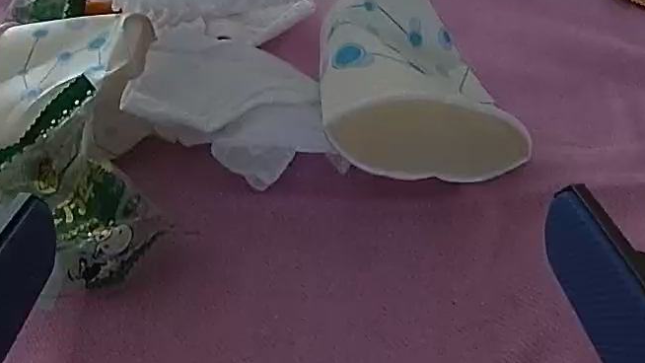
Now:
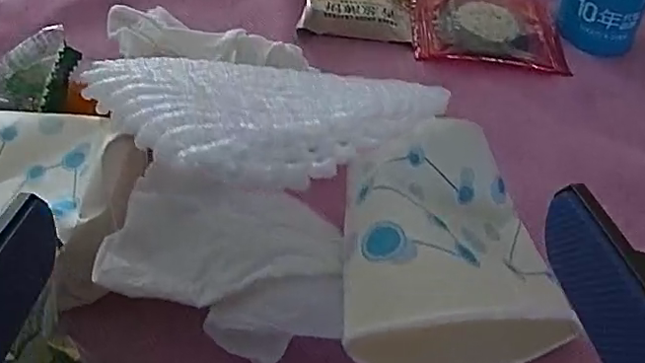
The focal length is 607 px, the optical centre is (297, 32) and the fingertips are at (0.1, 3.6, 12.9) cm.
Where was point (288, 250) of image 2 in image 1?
[276, 86]
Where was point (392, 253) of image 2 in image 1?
[355, 61]
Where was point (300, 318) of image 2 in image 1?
[289, 136]
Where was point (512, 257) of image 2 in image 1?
[461, 88]
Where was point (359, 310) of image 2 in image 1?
[333, 100]
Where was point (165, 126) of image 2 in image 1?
out of view
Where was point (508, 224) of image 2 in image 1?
[456, 68]
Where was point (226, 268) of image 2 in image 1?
[227, 103]
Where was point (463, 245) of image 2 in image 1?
[413, 63]
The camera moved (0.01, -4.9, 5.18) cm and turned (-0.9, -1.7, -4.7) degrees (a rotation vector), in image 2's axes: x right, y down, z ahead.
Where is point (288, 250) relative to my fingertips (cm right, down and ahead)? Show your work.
Same point in image 1: (276, 86)
Lens distortion: small
With the camera's turn undone = (276, 86) rotated by (0.9, 1.7, 4.7) degrees = (290, 75)
Disparity in y = 75 - 250 = -175 px
Pixels from centre = 75 - 32 = 43 px
Depth = (focal length * move down - pixels from centre * move ahead) / disparity = (607 * (-4.9) - 43 * 5.18) / (-175) = (-2974.3 - 222.74) / (-175) = -3197.04 / (-175) = 18.3 cm
Right of the camera ~ -0.3 cm
Down from the camera ~ 6.8 cm
From the fingertips = (right, down, depth) - fingertips = (-0.3, 6.8, 18.3) - (0.1, 3.6, 12.9) = (-0.4, 3.2, 5.4) cm
Is that point where the fingertips would close? no
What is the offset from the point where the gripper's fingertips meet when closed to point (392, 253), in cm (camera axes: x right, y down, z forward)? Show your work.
Same point in image 1: (355, 61)
Lens distortion: large, but it mostly cancels out here
With the camera's turn undone = (355, 61) rotated by (0.9, 1.7, 4.7) degrees = (371, 57)
Disparity in y = 57 - 253 = -196 px
Pixels from centre = 57 - 32 = 25 px
Depth = (focal length * move down - pixels from centre * move ahead) / disparity = (607 * (-4.9) - 25 * 5.18) / (-196) = (-2974.3 - 129.5) / (-196) = -3103.8 / (-196) = 15.8 cm
Right of the camera ~ 2.6 cm
Down from the camera ~ 6.1 cm
From the fingertips = (right, down, depth) - fingertips = (2.6, 6.1, 15.8) - (0.1, 3.6, 12.9) = (2.5, 2.5, 2.9) cm
Is that point where the fingertips would close? no
